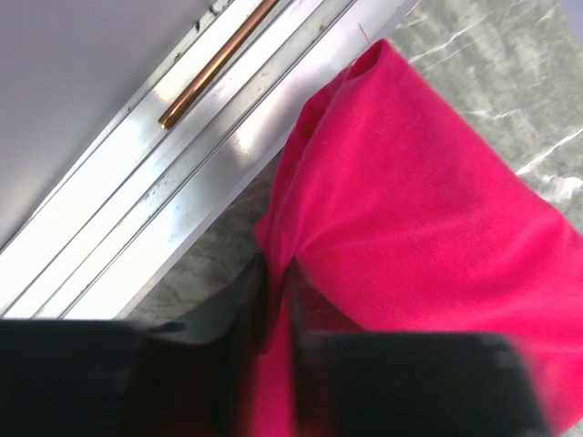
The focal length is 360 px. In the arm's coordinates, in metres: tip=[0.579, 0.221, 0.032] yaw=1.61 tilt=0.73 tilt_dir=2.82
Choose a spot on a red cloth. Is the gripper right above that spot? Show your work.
Red cloth: pixel (405, 220)
Spot straight below the gripper: (276, 263)
Offset right in the picture ≈ 0.055 m
Offset up in the picture ≈ 0.017 m
Picture right, in the arm's axes = (cos(yaw), sin(yaw)) = (cos(1.61), sin(1.61)) = (-0.039, 0.999)
Picture up, in the arm's axes = (-sin(yaw), cos(yaw)) = (-0.999, -0.039)
Move = offset right · picture right + offset up · picture up = 0.055 · (-0.039, 0.999) + 0.017 · (-0.999, -0.039) = (-0.019, 0.054) m
New position = tip + move = (0.579, 0.221) + (-0.019, 0.054) = (0.560, 0.275) m
Distance to move = √((-0.019)² + 0.054²) = 0.057 m
Lined up (within 0.02 m)? 0.057 ≥ 0.02, so no
